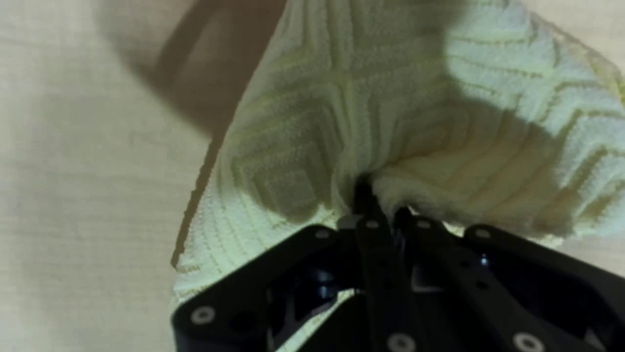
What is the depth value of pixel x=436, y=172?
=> 14.7 cm
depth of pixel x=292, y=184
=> 15.5 cm
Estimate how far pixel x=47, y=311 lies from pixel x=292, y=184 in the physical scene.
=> 17.9 cm
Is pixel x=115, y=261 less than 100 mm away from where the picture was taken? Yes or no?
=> no
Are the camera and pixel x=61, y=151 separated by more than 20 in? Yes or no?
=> no
